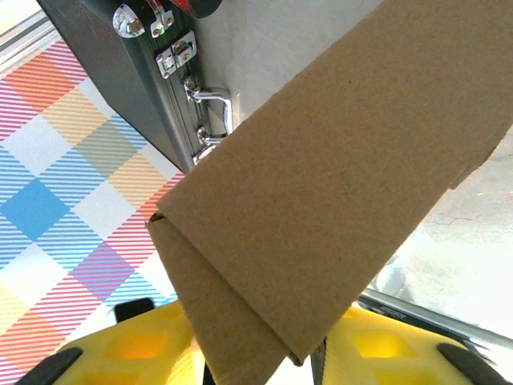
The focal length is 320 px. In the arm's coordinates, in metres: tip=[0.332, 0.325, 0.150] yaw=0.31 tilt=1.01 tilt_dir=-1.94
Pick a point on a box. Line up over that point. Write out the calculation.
Box: pixel (278, 228)
Going straight down, the gripper lands at: (491, 55)
Offset right in the picture ≈ -0.009 m
Offset up in the picture ≈ 0.032 m (measured parallel to the ground, though from here the point appears below the landing spot)
Picture right, in the arm's axes = (cos(yaw), sin(yaw)) = (cos(0.31), sin(0.31)) = (0.952, 0.305)
Picture up, in the arm's axes = (-sin(yaw), cos(yaw)) = (-0.305, 0.952)
Move = offset right · picture right + offset up · picture up = -0.009 · (0.952, 0.305) + 0.032 · (-0.305, 0.952) = (-0.018, 0.028) m
New position = tip + move = (0.332, 0.325) + (-0.018, 0.028) = (0.314, 0.353) m
Distance to move = √((-0.018)² + 0.028²) = 0.033 m
Lined up already (within 0.02 m)? 0.033 ≥ 0.02, so no
